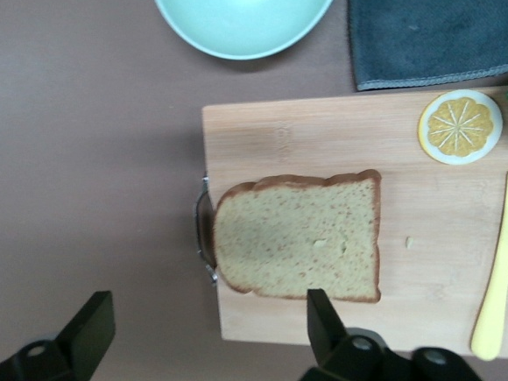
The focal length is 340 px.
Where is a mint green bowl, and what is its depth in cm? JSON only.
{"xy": [236, 9], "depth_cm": 26.8}
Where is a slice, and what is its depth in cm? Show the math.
Pixel: (292, 234)
Opposite edges: (214, 234), (377, 236)
Span in the image = √((377 − 214)² + (236 − 234)²) = 163 px
Real span ≈ 13.9 cm
Depth = focal length × real span ÷ span in the image = 340 × 13.9 ÷ 163 = 29.0 cm
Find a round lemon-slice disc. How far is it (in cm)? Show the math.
Pixel: (460, 126)
Opposite edges: (460, 89), (460, 164)
Span in the image = 164 − 89 = 75 px
Real span ≈ 5.8 cm
Depth = focal length × real span ÷ span in the image = 340 × 5.8 ÷ 75 = 26.3 cm
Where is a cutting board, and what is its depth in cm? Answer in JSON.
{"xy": [438, 205], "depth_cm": 28.1}
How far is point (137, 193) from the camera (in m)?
0.336
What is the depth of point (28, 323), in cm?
40.1
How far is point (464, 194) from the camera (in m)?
0.275
